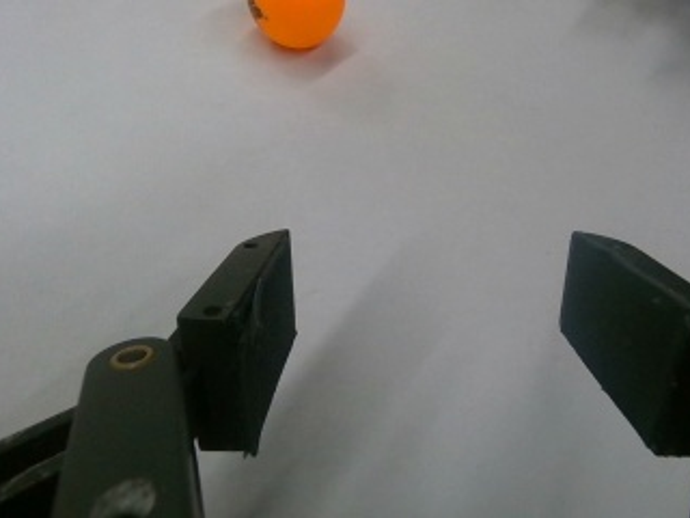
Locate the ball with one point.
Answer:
[296,20]

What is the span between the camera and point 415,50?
0.22 m

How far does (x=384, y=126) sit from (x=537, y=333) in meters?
0.10

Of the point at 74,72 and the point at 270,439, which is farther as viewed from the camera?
the point at 74,72

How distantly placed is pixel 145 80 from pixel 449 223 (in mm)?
130

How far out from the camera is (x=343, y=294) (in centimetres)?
15.1

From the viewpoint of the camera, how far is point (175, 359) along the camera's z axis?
0.231 feet

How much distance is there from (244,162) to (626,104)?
18.7cm

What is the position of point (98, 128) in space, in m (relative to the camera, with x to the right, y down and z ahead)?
(-0.087, -0.046, 0.173)

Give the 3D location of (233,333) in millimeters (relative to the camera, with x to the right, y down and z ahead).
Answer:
(-16, 11, 70)

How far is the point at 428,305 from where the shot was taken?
152mm

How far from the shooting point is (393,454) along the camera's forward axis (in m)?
0.13

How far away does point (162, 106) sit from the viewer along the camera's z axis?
0.596ft

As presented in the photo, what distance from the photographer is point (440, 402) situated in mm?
136

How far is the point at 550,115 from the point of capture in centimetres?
20.9

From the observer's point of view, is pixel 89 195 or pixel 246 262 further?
pixel 89 195

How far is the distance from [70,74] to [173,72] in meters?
0.04

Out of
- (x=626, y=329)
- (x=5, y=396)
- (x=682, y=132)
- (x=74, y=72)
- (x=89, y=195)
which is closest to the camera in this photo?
(x=626, y=329)
